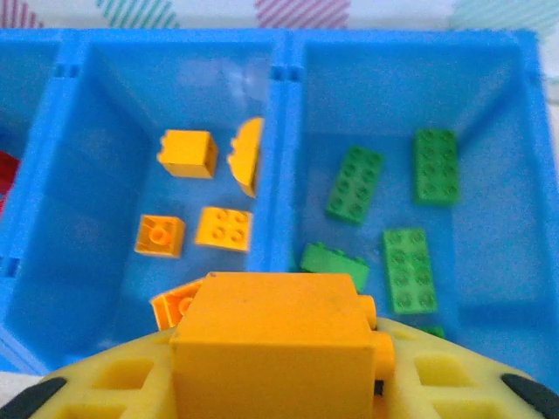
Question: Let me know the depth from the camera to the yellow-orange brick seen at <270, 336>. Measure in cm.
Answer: 6.0 centimetres

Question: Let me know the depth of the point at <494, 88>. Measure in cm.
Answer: 23.1 centimetres

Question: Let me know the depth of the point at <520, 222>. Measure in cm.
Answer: 19.7 centimetres

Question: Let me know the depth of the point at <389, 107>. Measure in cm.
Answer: 27.6 centimetres

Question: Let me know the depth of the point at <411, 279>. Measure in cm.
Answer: 25.8 centimetres

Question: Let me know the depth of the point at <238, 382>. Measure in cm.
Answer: 6.1 centimetres

